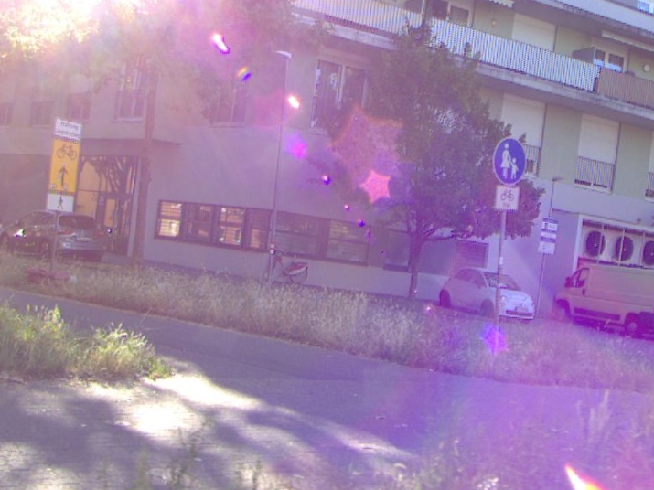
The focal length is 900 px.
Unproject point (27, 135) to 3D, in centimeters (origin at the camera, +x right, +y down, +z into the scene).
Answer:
(-1358, -479, 4270)

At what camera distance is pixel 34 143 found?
42.2m

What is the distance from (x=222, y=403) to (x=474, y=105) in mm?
20425

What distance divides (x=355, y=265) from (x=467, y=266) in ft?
15.4

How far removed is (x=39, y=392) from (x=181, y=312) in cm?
648

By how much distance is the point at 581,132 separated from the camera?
35234mm

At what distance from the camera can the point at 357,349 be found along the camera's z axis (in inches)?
486

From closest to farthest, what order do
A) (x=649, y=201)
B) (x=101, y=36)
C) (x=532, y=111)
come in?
(x=101, y=36), (x=532, y=111), (x=649, y=201)

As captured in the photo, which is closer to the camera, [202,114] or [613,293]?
[613,293]

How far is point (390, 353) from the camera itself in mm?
12035

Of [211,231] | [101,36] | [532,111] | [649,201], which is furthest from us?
[649,201]

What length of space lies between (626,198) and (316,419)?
31.2 m

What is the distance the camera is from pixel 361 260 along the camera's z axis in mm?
31456

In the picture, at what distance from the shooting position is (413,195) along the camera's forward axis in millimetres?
30792

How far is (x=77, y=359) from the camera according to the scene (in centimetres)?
879

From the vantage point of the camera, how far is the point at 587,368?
11.9 meters

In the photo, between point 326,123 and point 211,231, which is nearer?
point 326,123

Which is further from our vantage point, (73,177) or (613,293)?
(613,293)

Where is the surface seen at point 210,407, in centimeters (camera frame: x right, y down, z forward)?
(-98, 134, 779)

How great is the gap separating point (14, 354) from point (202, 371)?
73.2 inches

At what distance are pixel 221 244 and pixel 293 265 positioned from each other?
310cm

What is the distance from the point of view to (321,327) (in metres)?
12.7

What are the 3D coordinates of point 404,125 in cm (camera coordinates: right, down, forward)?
(229, -332, 2618)
